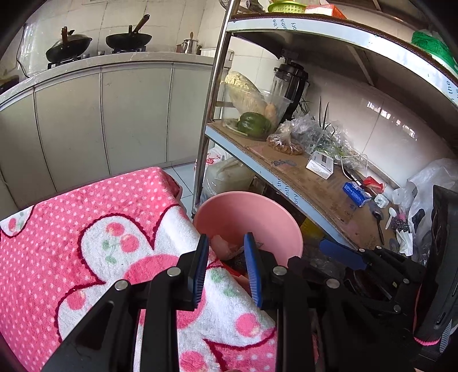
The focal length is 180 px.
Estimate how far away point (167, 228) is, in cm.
25.5
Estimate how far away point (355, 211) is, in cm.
34.4
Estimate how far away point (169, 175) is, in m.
0.392
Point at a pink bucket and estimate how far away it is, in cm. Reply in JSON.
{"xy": [229, 215], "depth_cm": 44.0}
